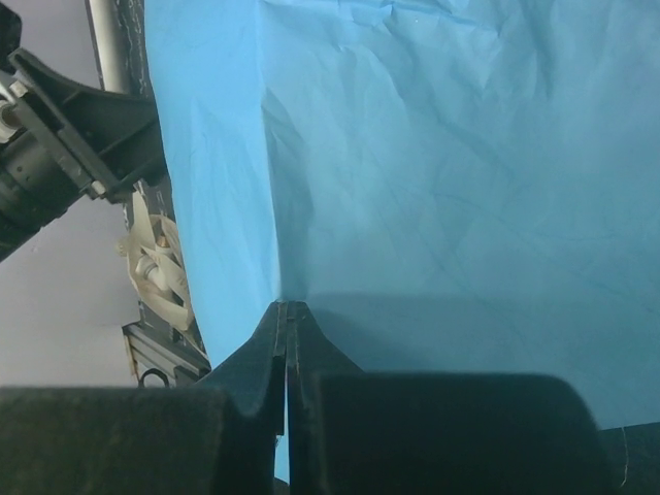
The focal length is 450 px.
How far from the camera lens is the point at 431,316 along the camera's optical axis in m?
0.189

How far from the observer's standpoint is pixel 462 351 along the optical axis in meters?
0.193

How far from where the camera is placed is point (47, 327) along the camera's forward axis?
28.16 inches

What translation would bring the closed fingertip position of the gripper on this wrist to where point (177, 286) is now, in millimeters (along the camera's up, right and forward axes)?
(-26, -158, 362)

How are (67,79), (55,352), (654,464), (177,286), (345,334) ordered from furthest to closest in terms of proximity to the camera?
(55,352)
(177,286)
(67,79)
(654,464)
(345,334)

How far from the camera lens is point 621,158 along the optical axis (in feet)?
0.619

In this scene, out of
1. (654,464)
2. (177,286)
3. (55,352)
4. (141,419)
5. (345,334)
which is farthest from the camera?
(55,352)

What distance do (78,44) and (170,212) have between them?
0.399 m

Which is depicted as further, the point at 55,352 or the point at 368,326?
the point at 55,352

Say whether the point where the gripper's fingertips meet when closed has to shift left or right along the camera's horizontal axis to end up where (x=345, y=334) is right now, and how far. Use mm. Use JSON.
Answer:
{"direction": "right", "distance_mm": 26}

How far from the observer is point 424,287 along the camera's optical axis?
0.189 meters

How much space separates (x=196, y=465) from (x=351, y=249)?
15.7cm

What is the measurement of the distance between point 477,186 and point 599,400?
0.370ft

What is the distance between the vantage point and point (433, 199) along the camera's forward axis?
18.7 centimetres

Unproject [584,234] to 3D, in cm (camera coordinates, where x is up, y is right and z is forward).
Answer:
(0.5, 10.6, 19.4)

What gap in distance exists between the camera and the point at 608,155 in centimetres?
18.9

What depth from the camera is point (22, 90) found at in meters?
0.268

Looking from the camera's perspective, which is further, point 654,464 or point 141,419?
point 654,464

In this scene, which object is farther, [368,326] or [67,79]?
[67,79]

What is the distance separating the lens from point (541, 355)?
200 millimetres

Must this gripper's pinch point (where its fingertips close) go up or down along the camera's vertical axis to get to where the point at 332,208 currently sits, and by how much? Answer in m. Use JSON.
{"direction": "up", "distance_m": 0.035}

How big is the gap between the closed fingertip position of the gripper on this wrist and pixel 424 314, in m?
0.072

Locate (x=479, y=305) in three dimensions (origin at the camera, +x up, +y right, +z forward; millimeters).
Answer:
(-25, 63, 195)

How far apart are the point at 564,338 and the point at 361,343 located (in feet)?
0.300

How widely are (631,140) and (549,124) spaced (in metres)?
0.033

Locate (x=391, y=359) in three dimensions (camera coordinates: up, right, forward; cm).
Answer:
(-4.5, 2.4, 18.2)

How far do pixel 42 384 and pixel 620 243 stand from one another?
838 millimetres
